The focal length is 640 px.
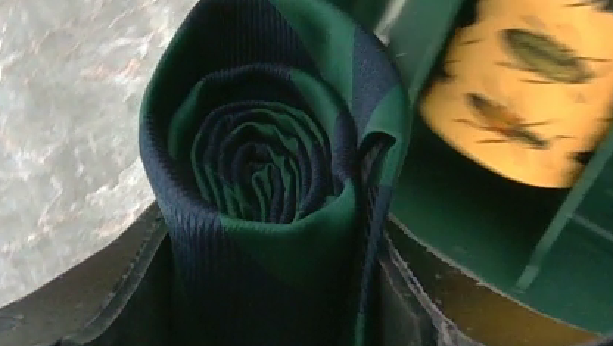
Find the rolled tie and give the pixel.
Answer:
(261, 145)

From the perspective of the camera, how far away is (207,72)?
14.1 centimetres

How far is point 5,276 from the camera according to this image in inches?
17.30

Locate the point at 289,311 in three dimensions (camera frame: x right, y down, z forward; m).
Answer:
(-0.003, 0.023, 0.108)

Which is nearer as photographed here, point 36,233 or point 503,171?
point 503,171

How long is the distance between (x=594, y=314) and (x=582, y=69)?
0.080 meters

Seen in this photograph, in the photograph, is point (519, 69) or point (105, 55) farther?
point (105, 55)

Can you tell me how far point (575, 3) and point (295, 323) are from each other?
11.9cm

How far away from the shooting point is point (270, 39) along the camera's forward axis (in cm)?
14.9

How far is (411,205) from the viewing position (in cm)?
22.7

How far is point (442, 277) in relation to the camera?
0.095 meters

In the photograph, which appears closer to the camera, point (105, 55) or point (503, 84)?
point (503, 84)

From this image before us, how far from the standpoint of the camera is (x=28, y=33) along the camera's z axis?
1.242 feet

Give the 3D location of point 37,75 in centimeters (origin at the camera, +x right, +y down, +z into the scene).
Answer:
(-16.7, -6.0, 38.3)

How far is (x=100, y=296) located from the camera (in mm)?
85

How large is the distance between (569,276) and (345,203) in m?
0.141

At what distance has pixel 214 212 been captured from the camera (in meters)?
0.106
